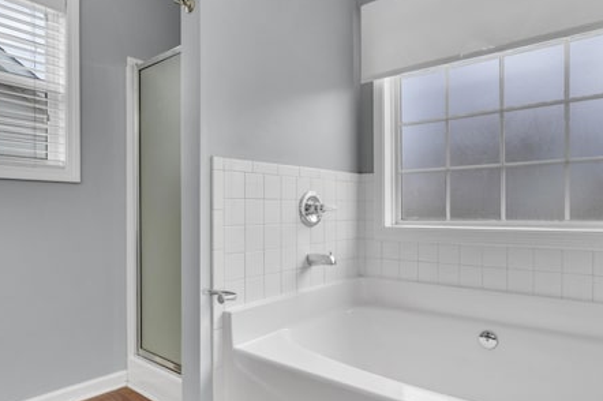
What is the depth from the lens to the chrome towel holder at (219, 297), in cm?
153.4
